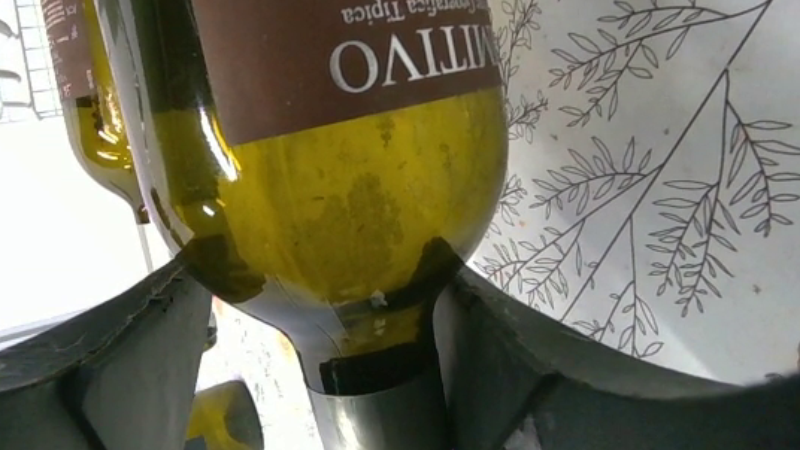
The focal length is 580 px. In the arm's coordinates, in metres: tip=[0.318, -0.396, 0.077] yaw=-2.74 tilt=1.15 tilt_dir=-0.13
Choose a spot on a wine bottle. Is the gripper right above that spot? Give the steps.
Wine bottle: at (226, 437)
Going straight down, the gripper lands at: (508, 209)
Gap right in the picture ≈ -0.251 m
Gap up in the picture ≈ -0.313 m
Picture right, in the arm's axes = (cos(yaw), sin(yaw)) = (cos(-2.74), sin(-2.74)) = (-0.920, -0.391)
Picture up, in the arm's axes = (-sin(yaw), cos(yaw)) = (0.391, -0.920)
Move = gap right × picture right + gap up × picture up = -0.251 × (-0.920, -0.391) + (-0.313) × (0.391, -0.920) = (0.109, 0.386) m
New position = tip + move = (0.318, -0.396) + (0.109, 0.386) = (0.427, -0.010) m
Distance to move = √(0.109² + 0.386²) = 0.401 m
Lined up (within 0.02 m)? 0.401 ≥ 0.02, so no
